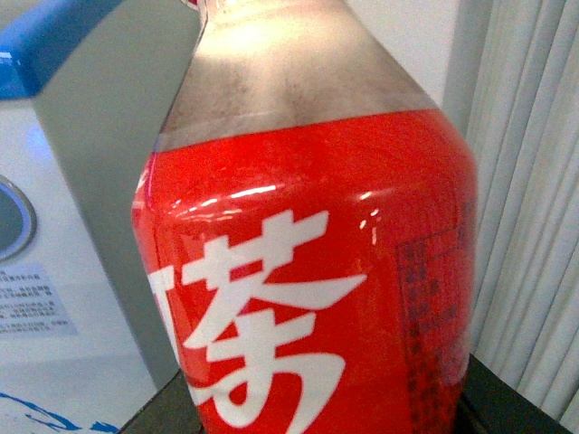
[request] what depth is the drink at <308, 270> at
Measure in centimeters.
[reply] I'd estimate 5.8cm.
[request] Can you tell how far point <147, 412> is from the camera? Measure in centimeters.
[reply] I'd estimate 6.1cm.
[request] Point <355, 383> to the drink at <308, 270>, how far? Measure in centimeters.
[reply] Somewhere around 2.1cm.
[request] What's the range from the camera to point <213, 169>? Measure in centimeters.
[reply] I'd estimate 6.0cm.
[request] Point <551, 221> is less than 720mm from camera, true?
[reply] yes
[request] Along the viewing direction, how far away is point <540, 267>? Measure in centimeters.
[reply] Somewhere near 47.4cm.
